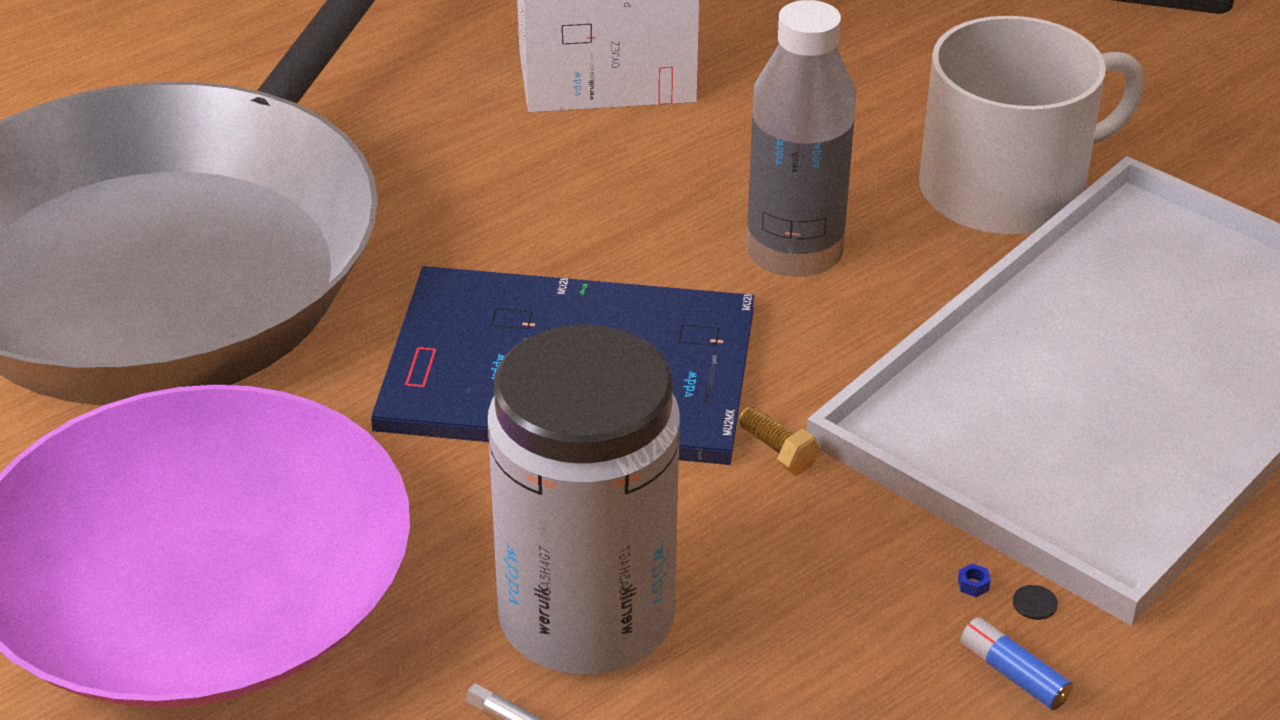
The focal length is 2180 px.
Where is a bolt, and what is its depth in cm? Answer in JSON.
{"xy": [782, 440], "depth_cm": 101.8}
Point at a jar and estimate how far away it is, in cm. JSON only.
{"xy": [584, 497], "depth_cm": 85.0}
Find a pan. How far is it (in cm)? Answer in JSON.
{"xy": [176, 228], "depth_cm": 115.5}
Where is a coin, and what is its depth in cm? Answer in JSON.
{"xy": [1035, 602], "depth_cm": 95.5}
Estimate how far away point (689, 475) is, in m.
1.019
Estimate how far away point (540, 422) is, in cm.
84.1
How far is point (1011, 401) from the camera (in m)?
1.055
